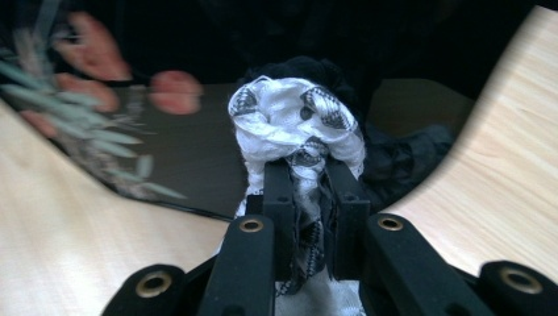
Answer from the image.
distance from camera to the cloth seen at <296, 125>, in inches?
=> The depth of the cloth seen at <296, 125> is 3.5 in.
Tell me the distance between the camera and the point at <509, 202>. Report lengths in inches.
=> The z-distance from the camera to the point at <509, 202> is 6.8 in.
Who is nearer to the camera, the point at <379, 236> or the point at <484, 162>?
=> Depth-wise, of the point at <379, 236> and the point at <484, 162>, the nearer is the point at <379, 236>.
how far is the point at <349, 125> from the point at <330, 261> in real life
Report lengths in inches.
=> From the point at <330, 261> to the point at <349, 125> it is 1.6 in.
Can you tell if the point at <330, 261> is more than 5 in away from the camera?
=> No
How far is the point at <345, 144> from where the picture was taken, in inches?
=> Measured from the camera, the point at <345, 144> is 3.5 in away.
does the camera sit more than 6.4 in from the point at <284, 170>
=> No
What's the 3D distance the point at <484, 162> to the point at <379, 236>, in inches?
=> Going straight from the point at <484, 162> to the point at <379, 236> covers 6.7 in.
